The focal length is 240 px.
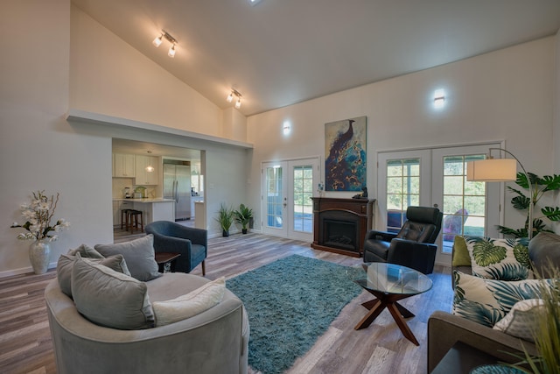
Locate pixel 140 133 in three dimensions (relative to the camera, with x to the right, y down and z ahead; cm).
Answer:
(-270, -103, 465)

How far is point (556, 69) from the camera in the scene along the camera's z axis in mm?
3039

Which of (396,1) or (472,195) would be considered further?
(472,195)

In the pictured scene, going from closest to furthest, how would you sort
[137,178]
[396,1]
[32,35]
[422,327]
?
1. [422,327]
2. [396,1]
3. [32,35]
4. [137,178]

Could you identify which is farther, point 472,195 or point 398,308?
point 472,195

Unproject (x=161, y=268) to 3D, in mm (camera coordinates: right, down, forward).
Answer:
(-1339, 919, 2717)

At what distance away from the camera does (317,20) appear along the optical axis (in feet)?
11.4

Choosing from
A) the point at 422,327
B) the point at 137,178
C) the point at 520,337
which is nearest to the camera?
the point at 520,337

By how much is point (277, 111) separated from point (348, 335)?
16.5 ft

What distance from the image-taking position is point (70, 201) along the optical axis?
153 inches

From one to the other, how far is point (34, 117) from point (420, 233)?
586 cm

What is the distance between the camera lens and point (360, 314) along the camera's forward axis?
2.38m

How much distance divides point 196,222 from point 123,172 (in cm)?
328

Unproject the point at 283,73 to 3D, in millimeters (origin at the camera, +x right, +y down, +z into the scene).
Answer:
(77, -2213, 4680)

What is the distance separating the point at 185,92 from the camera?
581cm

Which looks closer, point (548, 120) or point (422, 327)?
point (422, 327)

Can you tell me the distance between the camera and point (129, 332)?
1.04 m

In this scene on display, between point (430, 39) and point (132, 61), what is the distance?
5372mm

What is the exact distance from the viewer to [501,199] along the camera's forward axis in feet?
11.2

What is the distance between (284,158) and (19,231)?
4728 millimetres

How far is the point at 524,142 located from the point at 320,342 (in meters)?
3.76

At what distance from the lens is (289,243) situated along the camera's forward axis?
527cm

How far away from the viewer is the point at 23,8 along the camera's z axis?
3445 millimetres
